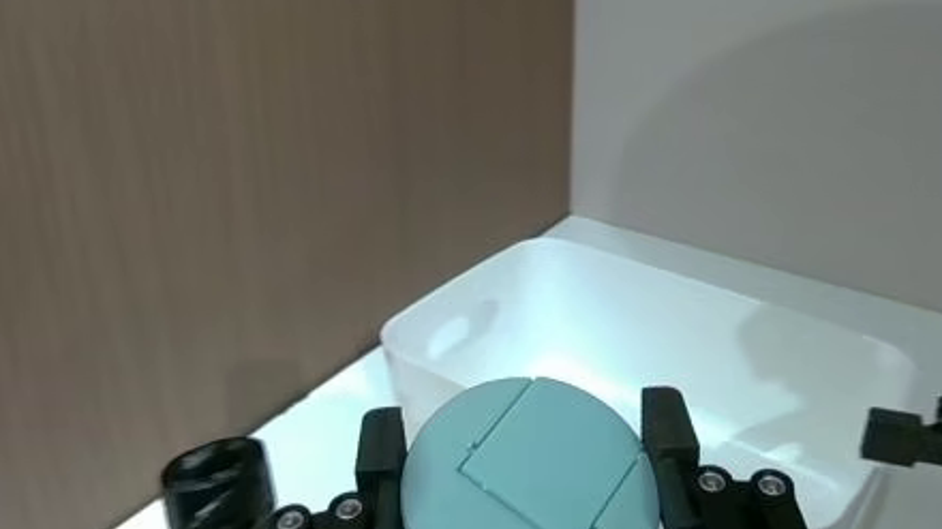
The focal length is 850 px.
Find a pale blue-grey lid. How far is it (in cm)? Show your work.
Position in the image: (525, 487)
Edges: (404, 506), (653, 483)
Size in pixels = √((653 − 404)² + (506 − 483)²) = 250 px
Actual size ≈ 4.9 cm
Distance from the camera = focal length × actual size / size in pixels = 850 × 4.9 / 250 = 16.7 cm
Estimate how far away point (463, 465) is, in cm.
16.8
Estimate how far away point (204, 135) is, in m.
0.549
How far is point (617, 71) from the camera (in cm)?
88.6
